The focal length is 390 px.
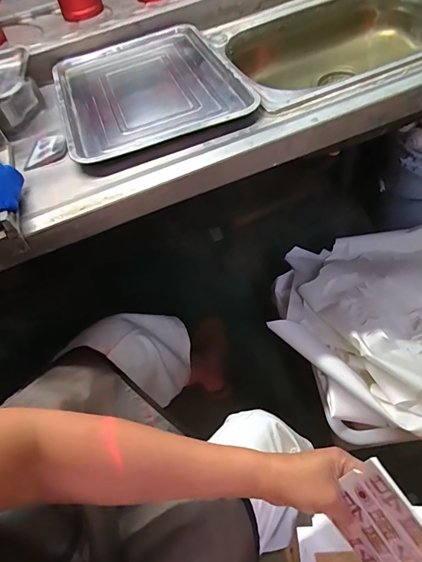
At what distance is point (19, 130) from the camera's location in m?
0.682

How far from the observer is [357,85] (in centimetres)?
56.0

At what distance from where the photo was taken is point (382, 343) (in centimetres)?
67.7

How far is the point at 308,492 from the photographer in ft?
1.188

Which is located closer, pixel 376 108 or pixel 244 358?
pixel 376 108

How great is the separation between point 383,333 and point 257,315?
0.531 meters

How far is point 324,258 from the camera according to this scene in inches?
35.67

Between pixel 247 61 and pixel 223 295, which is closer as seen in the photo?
pixel 247 61

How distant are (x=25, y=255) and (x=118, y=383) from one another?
0.225 meters

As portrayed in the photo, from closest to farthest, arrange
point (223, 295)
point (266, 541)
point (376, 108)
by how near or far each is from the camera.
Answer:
point (266, 541), point (376, 108), point (223, 295)

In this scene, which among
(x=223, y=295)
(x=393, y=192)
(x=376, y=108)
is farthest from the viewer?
(x=223, y=295)

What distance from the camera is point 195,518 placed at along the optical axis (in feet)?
1.317

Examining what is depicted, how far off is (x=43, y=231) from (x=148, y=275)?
0.882m

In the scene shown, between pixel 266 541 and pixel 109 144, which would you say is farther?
pixel 109 144

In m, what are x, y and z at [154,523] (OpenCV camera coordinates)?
(-0.060, 0.262, 0.413)

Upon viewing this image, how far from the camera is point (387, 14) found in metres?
0.857

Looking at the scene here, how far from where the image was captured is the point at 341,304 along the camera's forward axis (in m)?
0.730

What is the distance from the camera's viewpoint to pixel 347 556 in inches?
16.74

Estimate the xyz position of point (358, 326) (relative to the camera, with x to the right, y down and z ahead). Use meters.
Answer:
(0.272, 0.084, 0.698)

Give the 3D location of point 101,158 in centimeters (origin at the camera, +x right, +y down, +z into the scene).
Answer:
(-15.3, -17.2, 55.6)

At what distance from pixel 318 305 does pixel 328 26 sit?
600mm

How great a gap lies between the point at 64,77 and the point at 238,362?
2.696 feet

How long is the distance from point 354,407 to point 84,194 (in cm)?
57.8
